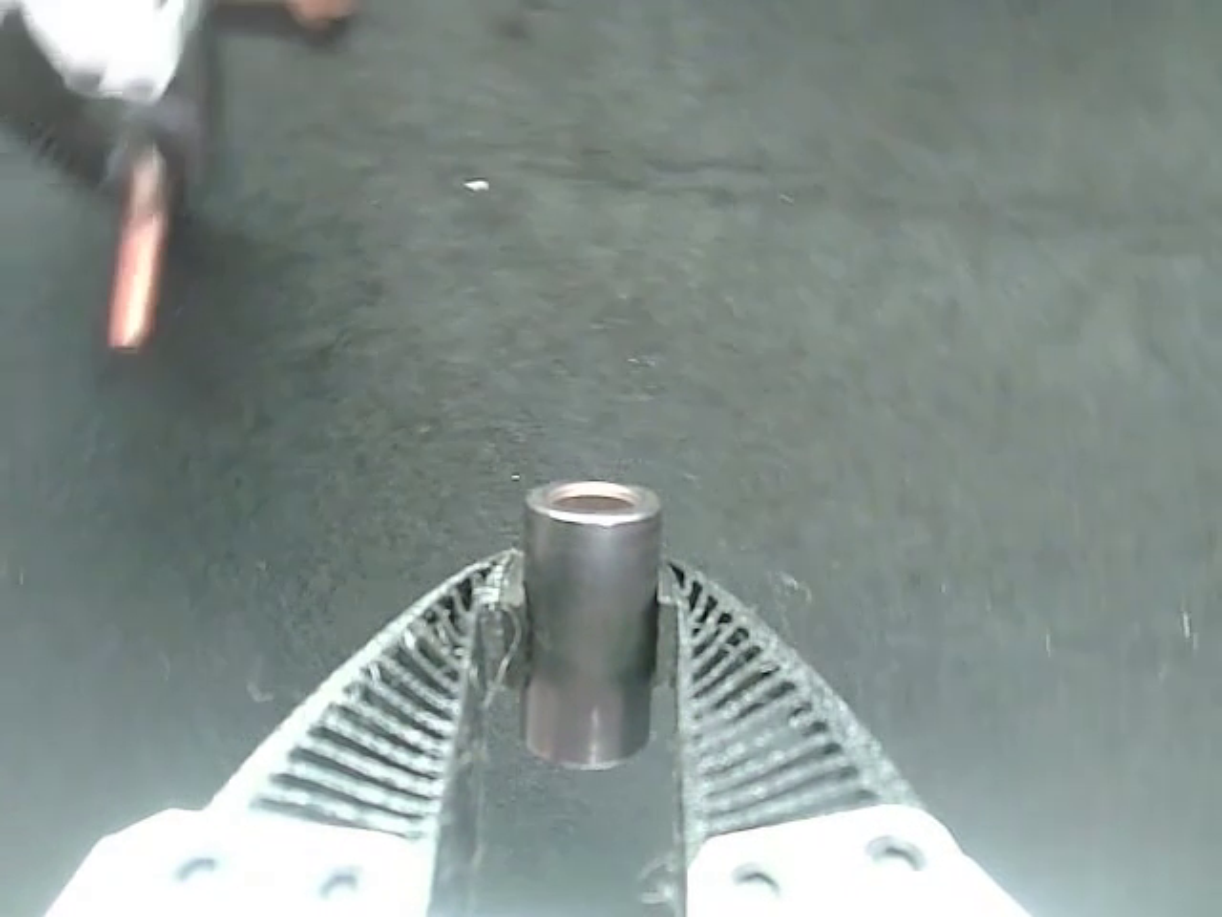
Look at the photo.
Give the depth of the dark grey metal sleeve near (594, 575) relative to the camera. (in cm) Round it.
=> 11 centimeters
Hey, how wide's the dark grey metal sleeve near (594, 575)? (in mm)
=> 17 millimeters
